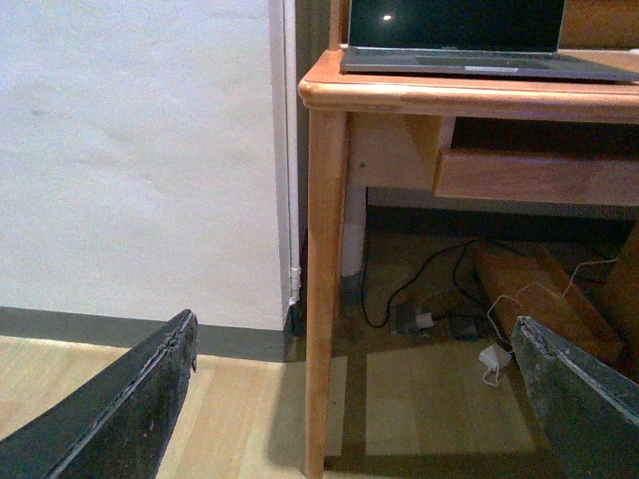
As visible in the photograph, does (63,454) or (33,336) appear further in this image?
(33,336)

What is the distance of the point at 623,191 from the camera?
15.10 inches

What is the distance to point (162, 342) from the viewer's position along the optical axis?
8.4 centimetres

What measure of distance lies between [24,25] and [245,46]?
1.185 feet

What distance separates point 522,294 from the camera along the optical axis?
1.09m

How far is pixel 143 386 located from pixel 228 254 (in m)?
0.79

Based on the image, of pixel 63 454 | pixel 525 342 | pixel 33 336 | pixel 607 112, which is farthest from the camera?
pixel 33 336

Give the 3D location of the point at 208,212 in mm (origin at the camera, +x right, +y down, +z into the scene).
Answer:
(-223, -67, 800)

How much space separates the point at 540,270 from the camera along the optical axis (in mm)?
1204

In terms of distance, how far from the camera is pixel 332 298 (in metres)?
0.53

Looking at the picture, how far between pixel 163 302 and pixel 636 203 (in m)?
0.89

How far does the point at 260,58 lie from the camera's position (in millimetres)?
646

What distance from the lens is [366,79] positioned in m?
0.39

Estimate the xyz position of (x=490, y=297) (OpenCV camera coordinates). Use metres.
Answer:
(0.503, 0.154, 1.163)

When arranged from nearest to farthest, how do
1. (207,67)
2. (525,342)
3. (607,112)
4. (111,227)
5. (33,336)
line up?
(525,342)
(607,112)
(207,67)
(111,227)
(33,336)

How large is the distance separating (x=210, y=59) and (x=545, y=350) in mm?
690

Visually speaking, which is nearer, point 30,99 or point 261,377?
point 30,99

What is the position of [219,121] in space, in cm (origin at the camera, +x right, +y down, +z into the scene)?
(-17.7, -21.9, 70.3)

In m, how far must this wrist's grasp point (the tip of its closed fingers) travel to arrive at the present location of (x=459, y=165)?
0.33

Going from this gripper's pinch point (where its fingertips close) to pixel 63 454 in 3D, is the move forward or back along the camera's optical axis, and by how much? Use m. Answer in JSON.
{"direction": "back", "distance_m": 0.044}

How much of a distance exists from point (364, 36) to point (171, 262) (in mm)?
598

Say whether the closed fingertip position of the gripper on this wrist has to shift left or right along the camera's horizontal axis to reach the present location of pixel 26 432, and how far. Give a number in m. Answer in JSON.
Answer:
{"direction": "left", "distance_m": 0.054}

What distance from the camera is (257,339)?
3.197ft

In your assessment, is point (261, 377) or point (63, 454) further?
point (261, 377)

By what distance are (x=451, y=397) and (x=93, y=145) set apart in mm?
930

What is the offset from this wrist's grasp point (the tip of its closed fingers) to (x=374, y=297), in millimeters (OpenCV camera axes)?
(162, 140, 1123)

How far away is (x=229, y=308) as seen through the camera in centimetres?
93.1
